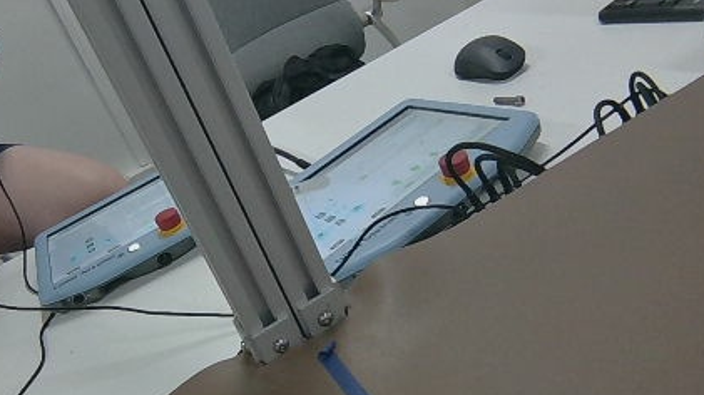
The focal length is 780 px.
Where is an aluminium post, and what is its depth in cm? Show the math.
Pixel: (249, 225)
Opposite edges: (122, 102), (228, 47)
Span in the image = √((228 − 122)² + (102 − 47)²) = 119 px
True span ≈ 6.1 cm
Distance from the camera = focal length × true span ÷ span in the image = 780 × 6.1 ÷ 119 = 40.0 cm
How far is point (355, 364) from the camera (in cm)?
44.5
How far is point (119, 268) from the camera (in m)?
0.857
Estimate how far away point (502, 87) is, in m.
0.921
